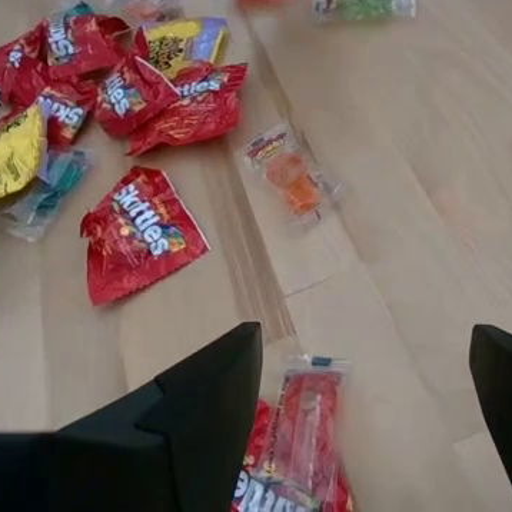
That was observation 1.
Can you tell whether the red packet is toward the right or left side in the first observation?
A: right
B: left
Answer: B: left
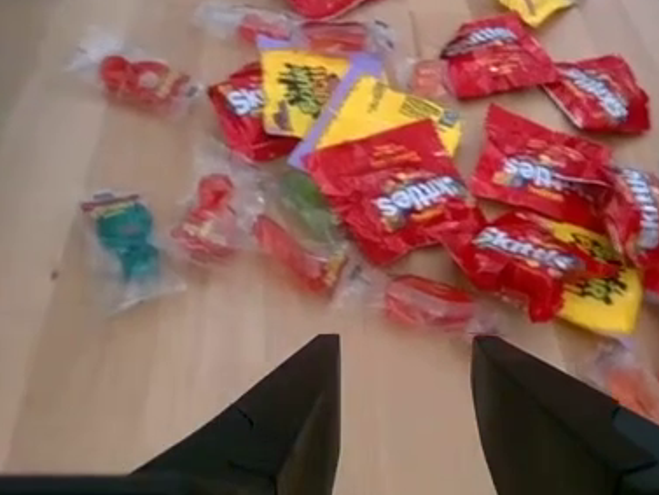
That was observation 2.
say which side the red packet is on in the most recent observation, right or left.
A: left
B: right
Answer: B: right
